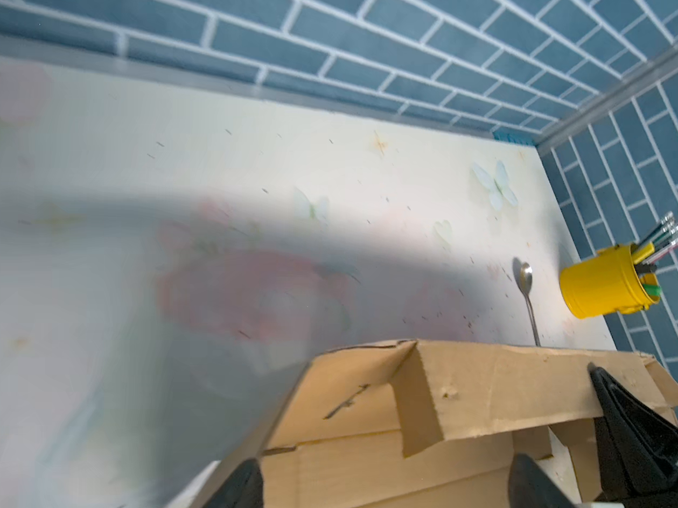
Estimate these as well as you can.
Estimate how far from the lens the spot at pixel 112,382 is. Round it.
~25 centimeters
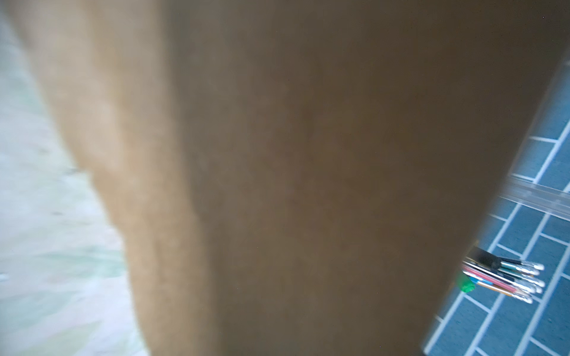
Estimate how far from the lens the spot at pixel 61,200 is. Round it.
~10 centimeters
